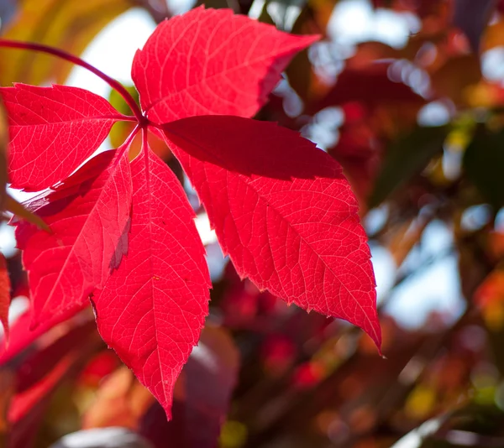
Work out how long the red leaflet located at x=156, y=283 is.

About 78 mm.

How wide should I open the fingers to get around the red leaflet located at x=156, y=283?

Probably around 31 mm.

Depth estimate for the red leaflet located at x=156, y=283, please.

I'd estimate 269 mm.

